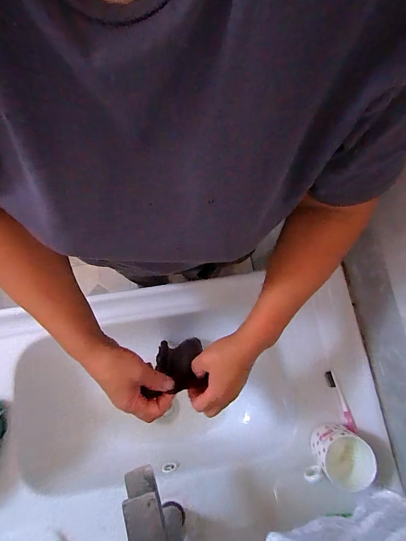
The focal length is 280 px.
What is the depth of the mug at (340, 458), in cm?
48.8
